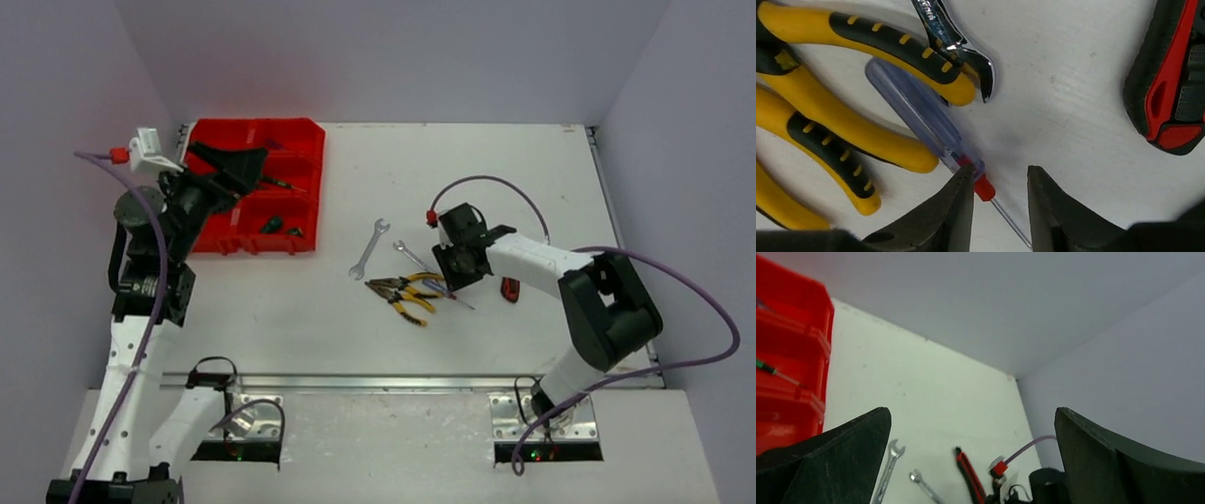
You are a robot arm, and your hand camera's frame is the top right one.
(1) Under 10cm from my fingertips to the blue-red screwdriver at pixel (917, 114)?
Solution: yes
